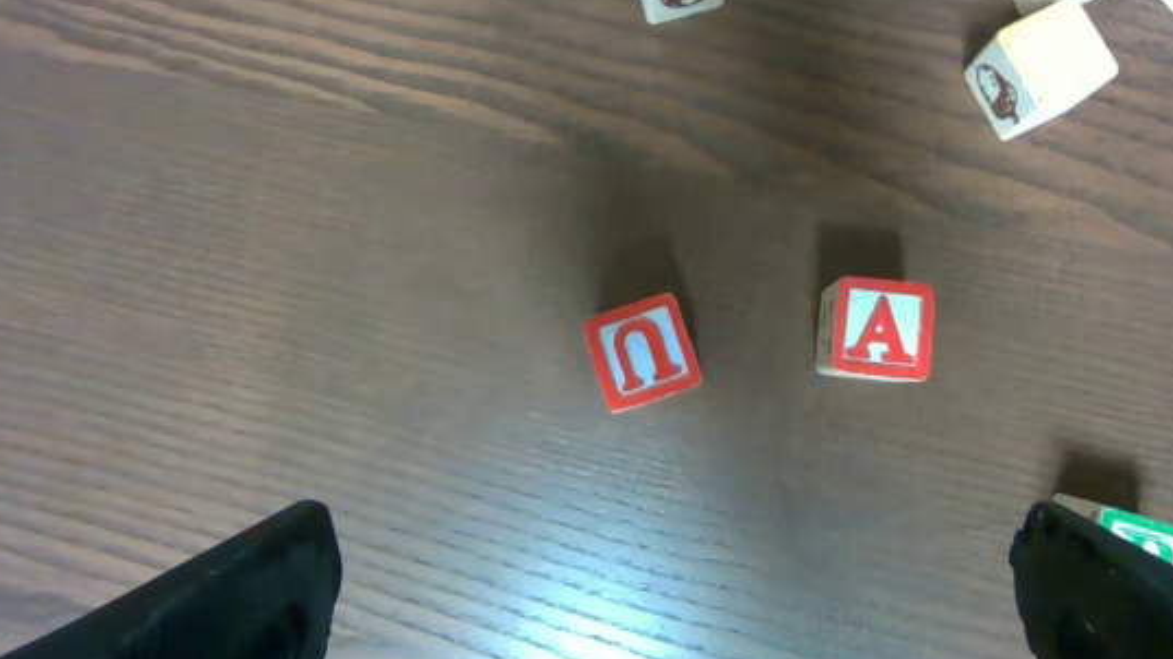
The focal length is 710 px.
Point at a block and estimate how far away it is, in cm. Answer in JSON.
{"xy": [636, 334], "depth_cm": 21.8}
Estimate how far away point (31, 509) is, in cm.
24.5
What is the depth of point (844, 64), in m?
0.26
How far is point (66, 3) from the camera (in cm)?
27.0
